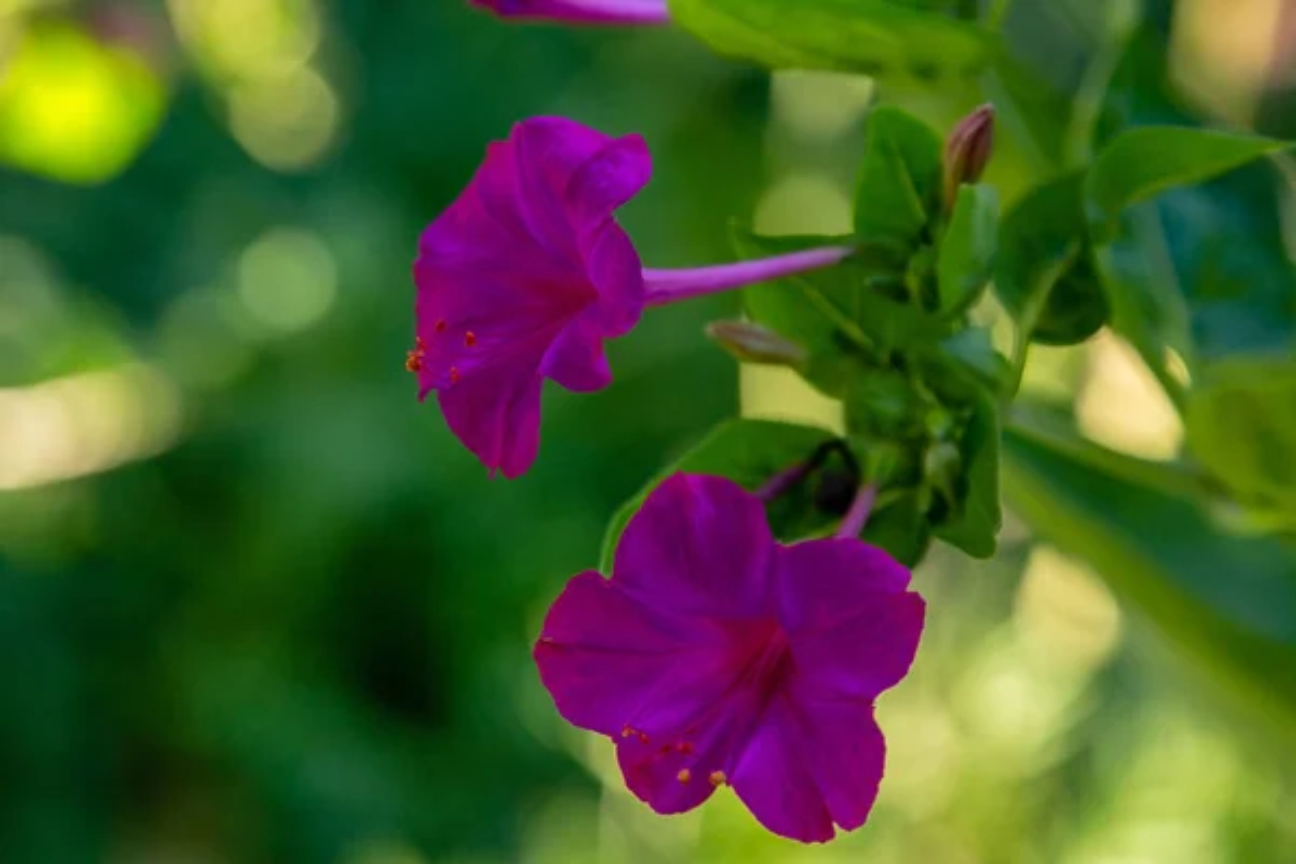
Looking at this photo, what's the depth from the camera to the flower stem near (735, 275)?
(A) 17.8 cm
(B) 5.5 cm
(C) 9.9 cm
A
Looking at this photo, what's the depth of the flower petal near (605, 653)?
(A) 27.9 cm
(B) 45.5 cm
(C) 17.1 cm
C
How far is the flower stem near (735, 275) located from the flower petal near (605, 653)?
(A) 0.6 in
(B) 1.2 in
B
